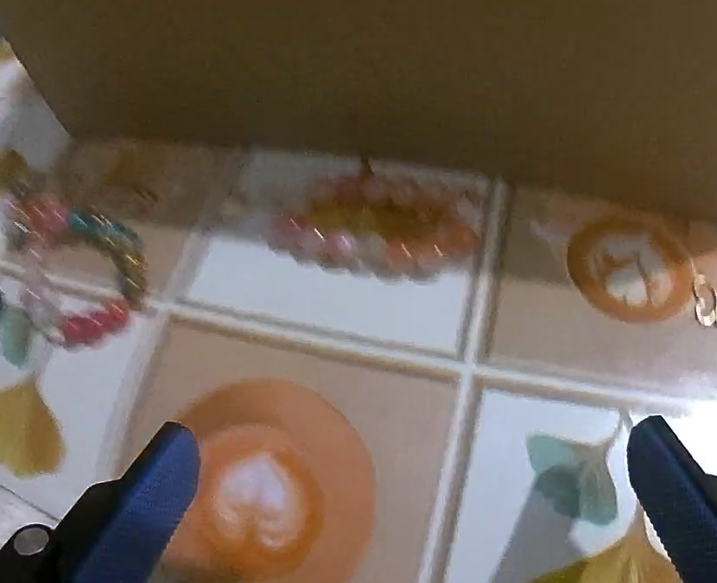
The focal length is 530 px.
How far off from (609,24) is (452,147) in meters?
0.069

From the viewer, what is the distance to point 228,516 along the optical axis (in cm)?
13.3

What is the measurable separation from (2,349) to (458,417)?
168 millimetres

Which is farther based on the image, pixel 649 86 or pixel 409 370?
pixel 409 370

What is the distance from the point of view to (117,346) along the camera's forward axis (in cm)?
16.3

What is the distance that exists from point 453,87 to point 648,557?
0.139m

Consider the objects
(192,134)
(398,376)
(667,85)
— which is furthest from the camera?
(192,134)

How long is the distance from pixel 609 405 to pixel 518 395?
26 millimetres

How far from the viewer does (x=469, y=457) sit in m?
0.131

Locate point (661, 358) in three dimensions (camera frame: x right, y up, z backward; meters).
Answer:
(0.086, -0.020, -0.134)

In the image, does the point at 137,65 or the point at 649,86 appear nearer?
the point at 649,86

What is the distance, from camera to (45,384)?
0.161m

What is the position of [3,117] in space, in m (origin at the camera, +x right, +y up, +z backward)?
(-0.205, 0.096, -0.241)

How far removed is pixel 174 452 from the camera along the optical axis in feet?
0.332

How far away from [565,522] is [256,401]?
0.090m

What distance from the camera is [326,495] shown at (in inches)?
5.21

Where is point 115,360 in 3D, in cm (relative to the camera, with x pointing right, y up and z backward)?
(-8.0, -2.2, -16.1)

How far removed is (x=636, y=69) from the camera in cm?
11.2

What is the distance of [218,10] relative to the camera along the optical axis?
13.4cm

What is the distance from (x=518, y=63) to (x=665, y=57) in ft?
0.127

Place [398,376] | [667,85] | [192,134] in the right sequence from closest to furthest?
[667,85] < [398,376] < [192,134]

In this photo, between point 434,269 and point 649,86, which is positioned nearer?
point 649,86

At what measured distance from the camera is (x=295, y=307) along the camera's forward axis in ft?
0.524
